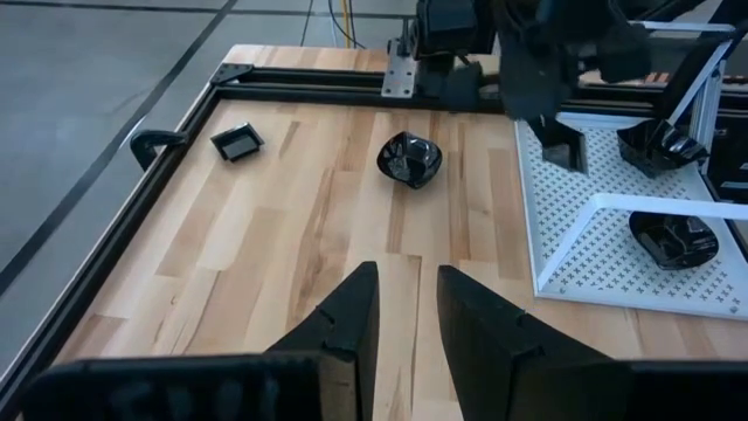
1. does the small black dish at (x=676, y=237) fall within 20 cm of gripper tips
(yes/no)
no
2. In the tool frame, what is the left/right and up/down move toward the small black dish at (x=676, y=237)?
right 31.8 cm, down 11.0 cm
